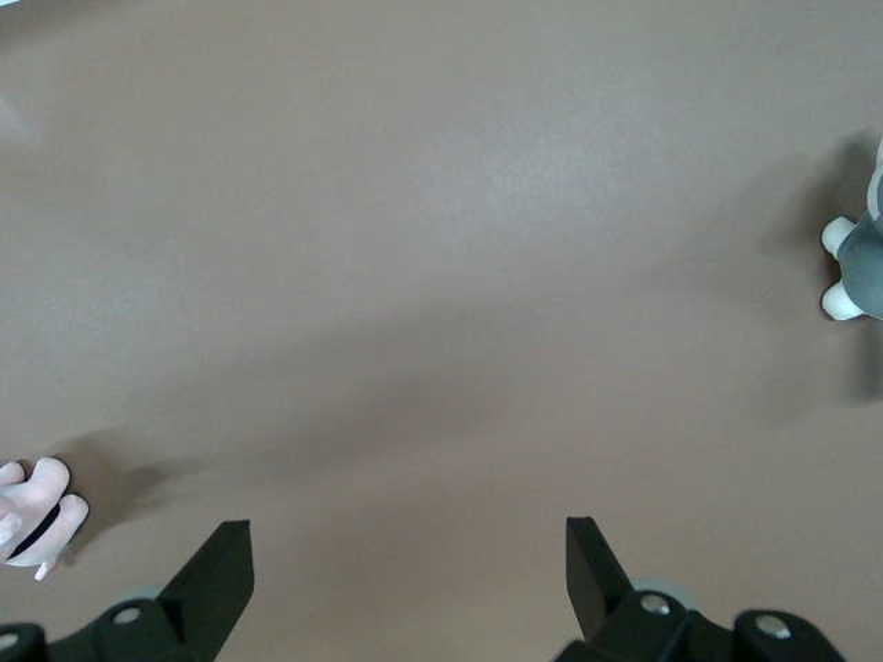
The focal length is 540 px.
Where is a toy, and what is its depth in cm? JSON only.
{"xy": [42, 517], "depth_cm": 60.7}
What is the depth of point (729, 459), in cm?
63.0
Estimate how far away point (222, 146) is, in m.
0.585
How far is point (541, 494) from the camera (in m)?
0.646
